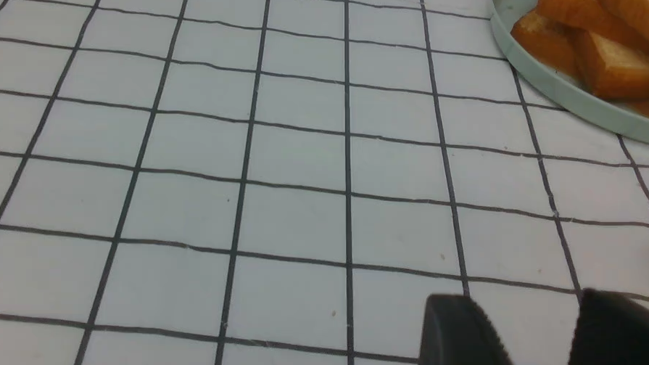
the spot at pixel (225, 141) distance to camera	304 mm
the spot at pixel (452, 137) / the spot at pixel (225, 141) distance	113 mm
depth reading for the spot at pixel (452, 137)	331 mm
